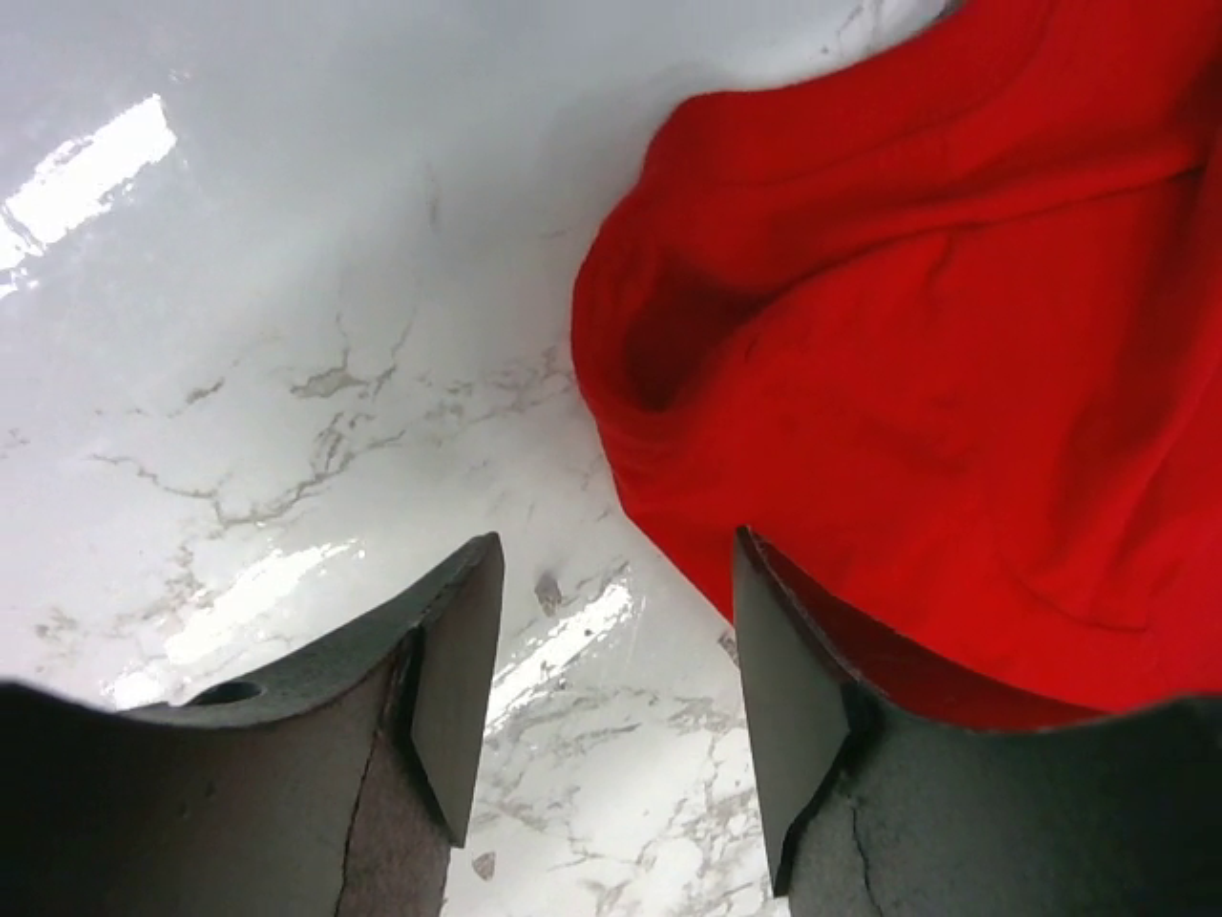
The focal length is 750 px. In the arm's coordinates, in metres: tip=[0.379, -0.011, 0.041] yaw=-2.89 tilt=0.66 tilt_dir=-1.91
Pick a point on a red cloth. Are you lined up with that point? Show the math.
Red cloth: pixel (898, 300)
Spot straight below the gripper: (563, 502)
Error right in the image ≈ 0.083 m
Error up in the image ≈ 0.044 m
Image right, in the arm's axes = (cos(yaw), sin(yaw)) = (cos(-2.89), sin(-2.89)) = (-0.969, -0.249)
Image up, in the arm's axes = (-sin(yaw), cos(yaw)) = (0.249, -0.969)
Move = error right × image right + error up × image up = 0.083 × (-0.969, -0.249) + 0.044 × (0.249, -0.969) = (-0.069, -0.063) m
Goal = tip + move = (0.379, -0.011) + (-0.069, -0.063) = (0.310, -0.074) m
Length of the move = √((-0.069)² + (-0.063)²) = 0.093 m
Lined up (within 0.02 m)? 0.093 ≥ 0.02, so no
